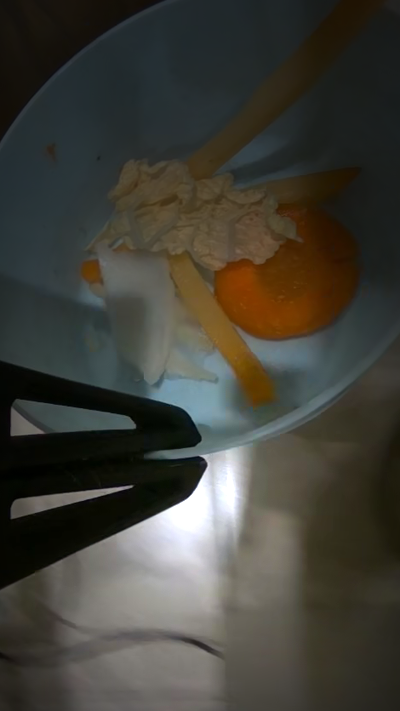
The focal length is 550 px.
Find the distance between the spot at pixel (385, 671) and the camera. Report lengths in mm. Close to 476 millimeters.
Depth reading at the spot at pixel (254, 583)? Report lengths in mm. I'd estimate 574 millimeters.
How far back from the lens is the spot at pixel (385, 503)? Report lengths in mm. 543 millimeters or so.
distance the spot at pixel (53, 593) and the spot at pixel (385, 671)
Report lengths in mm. My estimate is 345 millimeters.
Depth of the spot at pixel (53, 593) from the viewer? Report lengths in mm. 570 millimeters or so.
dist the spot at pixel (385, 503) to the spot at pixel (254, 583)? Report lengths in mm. Approximately 164 millimeters.
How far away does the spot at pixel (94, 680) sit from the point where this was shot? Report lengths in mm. About 580 millimeters.
